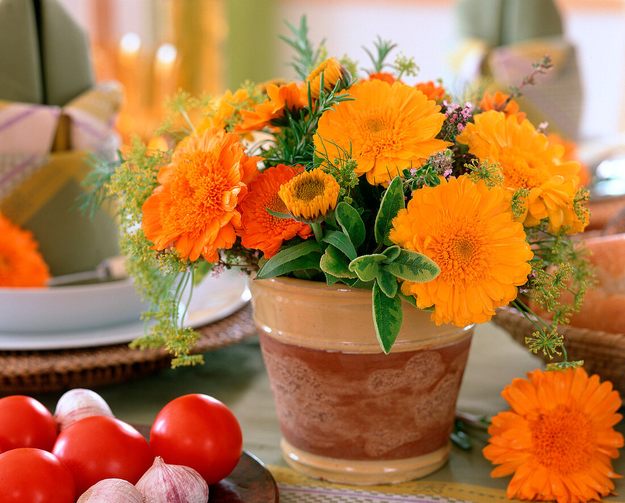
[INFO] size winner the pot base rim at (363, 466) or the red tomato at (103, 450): pot base rim
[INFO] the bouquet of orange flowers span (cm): 28
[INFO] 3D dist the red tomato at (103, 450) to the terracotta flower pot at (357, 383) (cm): 15
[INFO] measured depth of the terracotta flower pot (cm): 58
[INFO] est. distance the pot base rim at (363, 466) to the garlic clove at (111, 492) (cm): 17
